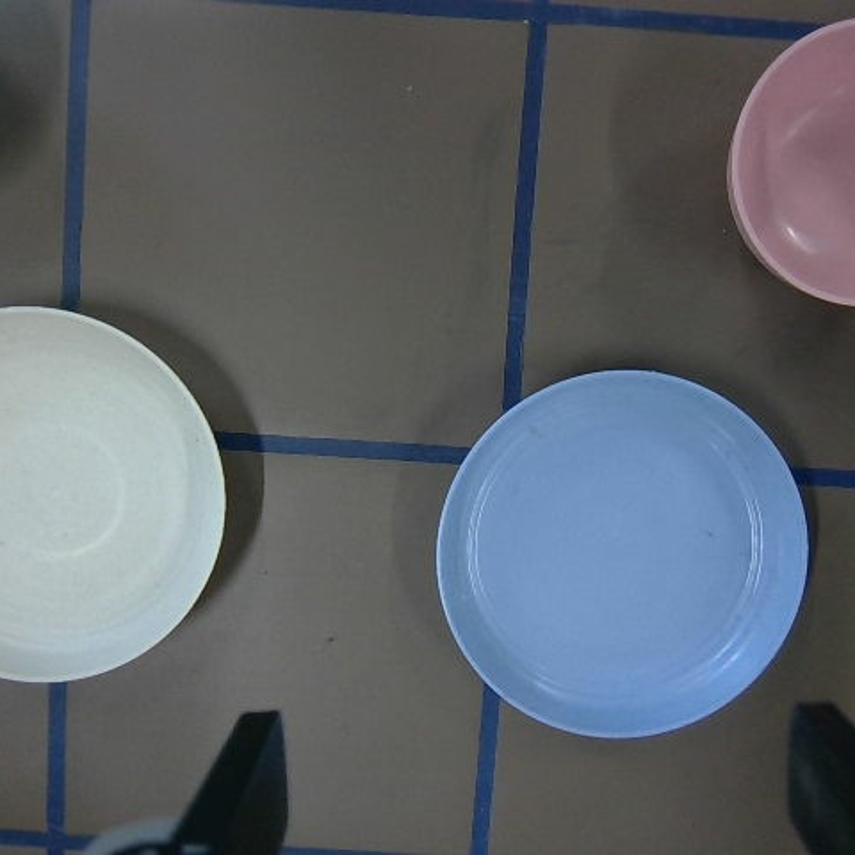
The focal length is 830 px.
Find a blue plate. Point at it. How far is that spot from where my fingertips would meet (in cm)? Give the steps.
Where the fingertips would meet: at (531, 725), depth: about 16.0 cm
Blue plate: at (622, 526), depth: about 46.7 cm
Ahead = object depth - fingertip depth = 46.7 - 16.0 = 30.7 cm
Right of the fingertips: about 7.4 cm
Down from the fingertips: about -0.2 cm
Total distance = sqrt(ahead^2 + right^2 + down^2) = sqrt(30.7^2 + 7.4^2 + (-0.2)^2) = 31.6 cm
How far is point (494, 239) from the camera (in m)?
0.46
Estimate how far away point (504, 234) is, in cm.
45.5
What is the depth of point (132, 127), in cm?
44.8
